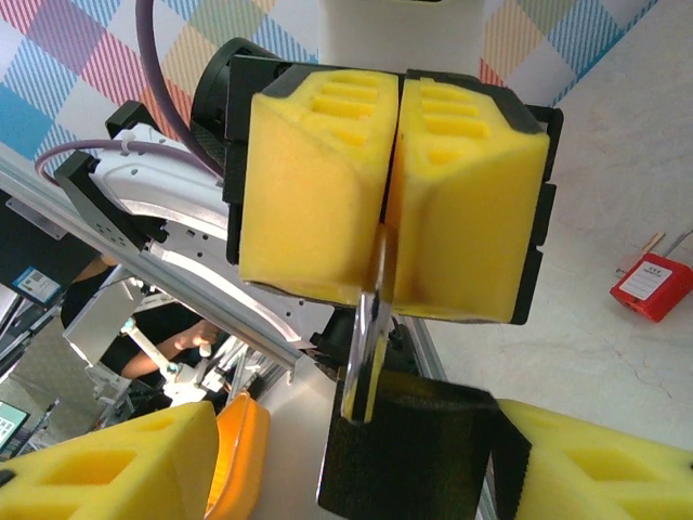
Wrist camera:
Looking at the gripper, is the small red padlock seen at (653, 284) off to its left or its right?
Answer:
That's right.
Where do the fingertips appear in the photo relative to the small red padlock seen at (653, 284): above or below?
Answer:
The fingertips appear below the small red padlock seen at (653, 284) in the photo.
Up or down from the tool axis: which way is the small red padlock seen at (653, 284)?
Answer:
Go down.
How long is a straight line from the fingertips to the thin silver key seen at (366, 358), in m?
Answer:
approx 0.035 m
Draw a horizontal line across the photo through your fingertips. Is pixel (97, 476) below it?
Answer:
Yes.
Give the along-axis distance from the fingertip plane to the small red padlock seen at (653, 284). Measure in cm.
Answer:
The small red padlock seen at (653, 284): 22.1 cm.
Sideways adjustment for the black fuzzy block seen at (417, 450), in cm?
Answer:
About 1.3 cm right.
